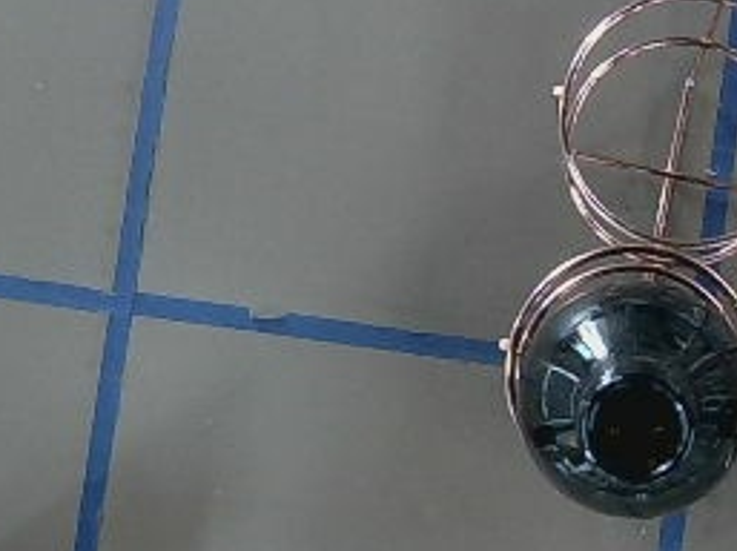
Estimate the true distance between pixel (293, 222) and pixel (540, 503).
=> 15.8 centimeters
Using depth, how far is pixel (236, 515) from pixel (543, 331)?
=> 21.9 centimeters
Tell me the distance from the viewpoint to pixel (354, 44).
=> 58.2 centimeters
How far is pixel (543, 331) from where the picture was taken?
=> 40.3 centimeters
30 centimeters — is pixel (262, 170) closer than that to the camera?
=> no
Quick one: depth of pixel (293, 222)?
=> 58.0 centimeters
